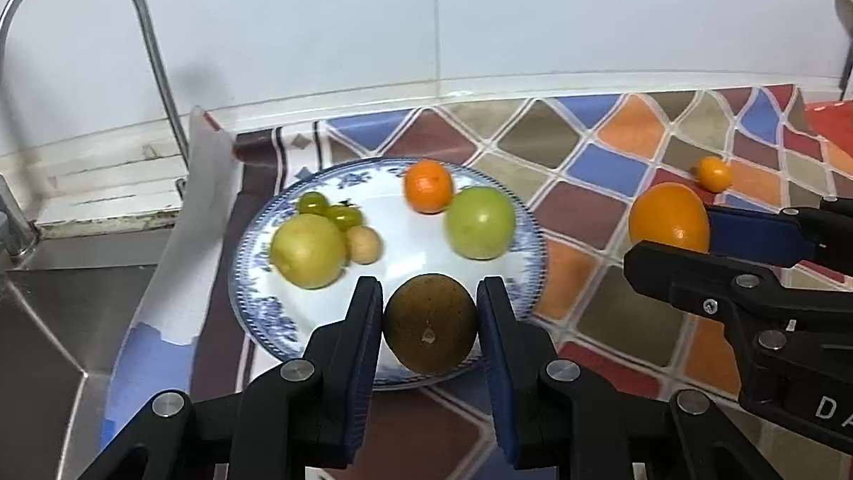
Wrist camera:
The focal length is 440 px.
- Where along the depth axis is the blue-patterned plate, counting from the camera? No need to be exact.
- ~255 mm.
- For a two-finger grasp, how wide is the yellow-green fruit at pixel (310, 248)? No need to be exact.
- ~48 mm.
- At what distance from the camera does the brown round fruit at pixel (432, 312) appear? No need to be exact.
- ~110 mm.
